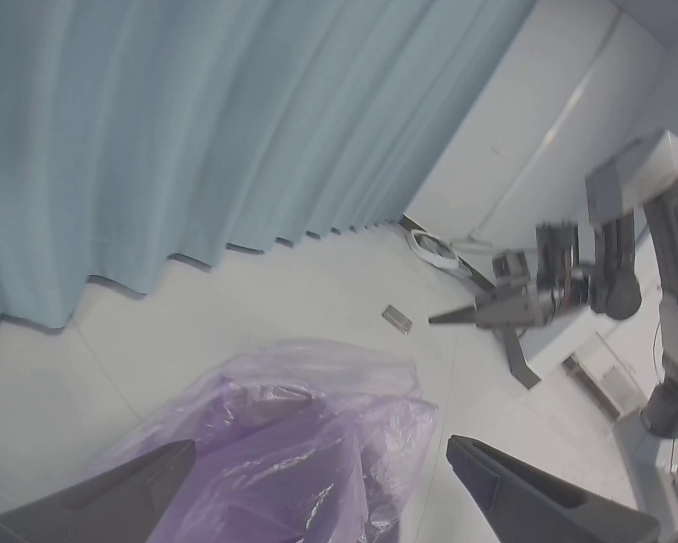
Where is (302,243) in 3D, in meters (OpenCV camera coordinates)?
(-0.145, -0.110, 1.074)

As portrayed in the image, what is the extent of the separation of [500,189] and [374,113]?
1.57 metres

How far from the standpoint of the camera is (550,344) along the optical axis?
41.11 inches

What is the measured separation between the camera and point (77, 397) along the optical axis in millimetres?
275

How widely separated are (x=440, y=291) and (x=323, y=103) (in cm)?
118.8

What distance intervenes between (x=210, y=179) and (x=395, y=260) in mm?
1140

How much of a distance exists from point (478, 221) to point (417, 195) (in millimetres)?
522

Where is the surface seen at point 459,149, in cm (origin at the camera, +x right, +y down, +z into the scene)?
(91.8, -93.7, 194.3)

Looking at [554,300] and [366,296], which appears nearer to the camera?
[554,300]

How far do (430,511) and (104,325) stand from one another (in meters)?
0.75

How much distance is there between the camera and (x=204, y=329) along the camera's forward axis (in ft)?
1.70

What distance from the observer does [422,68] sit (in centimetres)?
86.9

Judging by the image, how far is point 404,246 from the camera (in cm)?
184.2

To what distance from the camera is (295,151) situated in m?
0.67

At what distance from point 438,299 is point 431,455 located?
0.94 m

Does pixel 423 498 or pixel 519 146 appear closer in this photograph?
pixel 423 498

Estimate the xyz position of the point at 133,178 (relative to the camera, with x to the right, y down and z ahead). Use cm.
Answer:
(-31.3, -15.5, 34.8)

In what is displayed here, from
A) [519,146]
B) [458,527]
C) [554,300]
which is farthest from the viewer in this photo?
[519,146]

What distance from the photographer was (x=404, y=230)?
2236 millimetres

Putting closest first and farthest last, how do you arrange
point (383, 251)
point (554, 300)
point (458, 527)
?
point (554, 300), point (458, 527), point (383, 251)

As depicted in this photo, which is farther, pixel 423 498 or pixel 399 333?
pixel 399 333

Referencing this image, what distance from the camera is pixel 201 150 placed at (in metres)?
0.48

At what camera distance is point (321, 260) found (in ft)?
3.42
